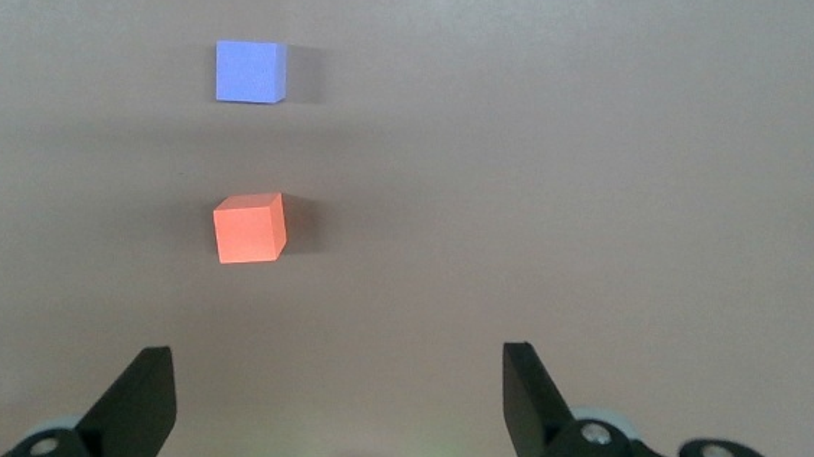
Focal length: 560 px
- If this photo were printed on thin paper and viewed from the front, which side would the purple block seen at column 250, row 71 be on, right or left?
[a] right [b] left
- [b] left
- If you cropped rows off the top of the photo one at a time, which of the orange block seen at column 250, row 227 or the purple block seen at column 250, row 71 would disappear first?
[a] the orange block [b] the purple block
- [b] the purple block
